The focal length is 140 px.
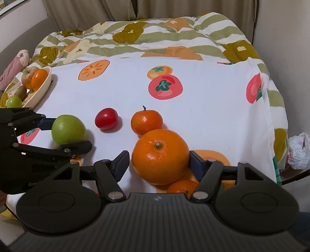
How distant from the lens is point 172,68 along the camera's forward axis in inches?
10.68

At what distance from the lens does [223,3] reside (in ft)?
2.665

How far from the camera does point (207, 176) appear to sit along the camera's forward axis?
7.4 centimetres

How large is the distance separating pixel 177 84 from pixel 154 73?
0.057m

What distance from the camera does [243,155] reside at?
0.145 m

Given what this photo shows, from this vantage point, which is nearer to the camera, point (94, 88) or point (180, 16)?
point (94, 88)

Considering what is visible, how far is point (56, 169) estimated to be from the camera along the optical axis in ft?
0.344

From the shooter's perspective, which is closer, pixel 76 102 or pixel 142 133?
pixel 142 133

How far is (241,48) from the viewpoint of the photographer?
1.857 feet

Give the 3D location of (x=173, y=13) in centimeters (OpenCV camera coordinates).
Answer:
(13.9, -92.0, 101.3)

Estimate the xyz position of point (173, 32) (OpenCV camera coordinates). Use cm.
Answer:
(9.1, -47.4, 69.0)

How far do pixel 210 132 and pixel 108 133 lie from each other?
0.141 meters

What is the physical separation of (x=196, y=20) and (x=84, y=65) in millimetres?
934

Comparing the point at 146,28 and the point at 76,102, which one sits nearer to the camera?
the point at 76,102

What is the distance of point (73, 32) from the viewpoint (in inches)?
46.94

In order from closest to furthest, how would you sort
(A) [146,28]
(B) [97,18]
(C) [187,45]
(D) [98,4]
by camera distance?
(C) [187,45] → (A) [146,28] → (D) [98,4] → (B) [97,18]

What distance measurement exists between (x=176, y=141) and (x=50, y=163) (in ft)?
0.397

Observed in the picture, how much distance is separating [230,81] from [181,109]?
0.113 metres

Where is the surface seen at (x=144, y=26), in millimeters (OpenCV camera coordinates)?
(-79, -584, 772)

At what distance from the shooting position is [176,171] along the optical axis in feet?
0.374

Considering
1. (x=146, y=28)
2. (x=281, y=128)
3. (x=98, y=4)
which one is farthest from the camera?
(x=98, y=4)

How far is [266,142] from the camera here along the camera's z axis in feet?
0.348

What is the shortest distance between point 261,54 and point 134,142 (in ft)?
3.882
